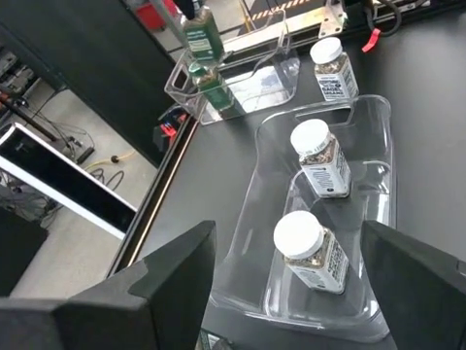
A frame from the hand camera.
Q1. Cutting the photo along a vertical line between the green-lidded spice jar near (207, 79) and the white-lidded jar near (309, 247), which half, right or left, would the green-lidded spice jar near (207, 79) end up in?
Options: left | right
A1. left

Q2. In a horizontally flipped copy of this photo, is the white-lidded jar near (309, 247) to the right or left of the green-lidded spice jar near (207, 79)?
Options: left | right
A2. left

